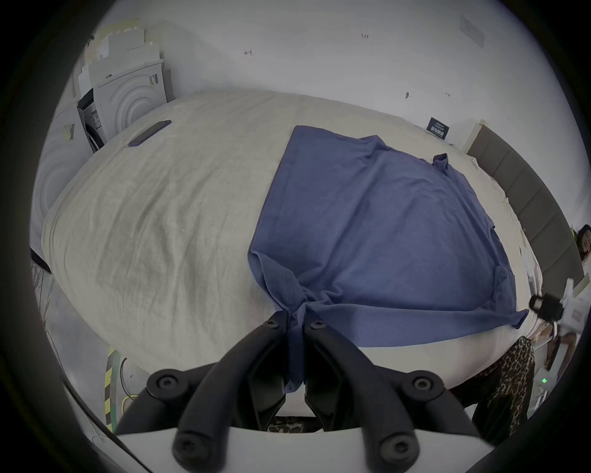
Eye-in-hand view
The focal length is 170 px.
Which is farther from the spot the photo was taken from, the spot at pixel <204, 113> or the spot at pixel <234, 321>?
=> the spot at pixel <204, 113>
How much distance separates the camera from the spot at pixel <277, 248>?
=> 19.7 centimetres
Which lies at the greater depth: the spot at pixel <165, 323> or the spot at pixel <256, 111>?
=> the spot at pixel <256, 111>
